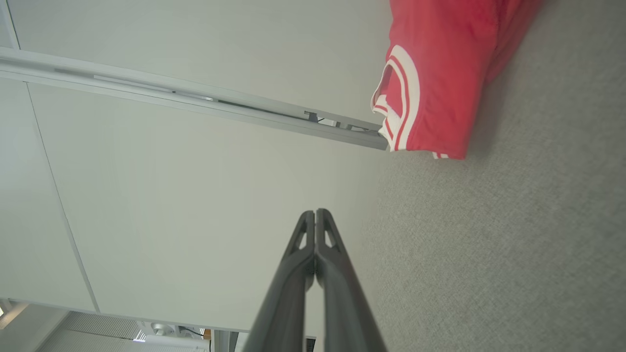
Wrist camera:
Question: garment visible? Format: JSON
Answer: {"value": true}

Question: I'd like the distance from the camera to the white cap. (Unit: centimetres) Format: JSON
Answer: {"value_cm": null}

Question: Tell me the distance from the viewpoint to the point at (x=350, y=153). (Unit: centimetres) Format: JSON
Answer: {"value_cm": 71.0}

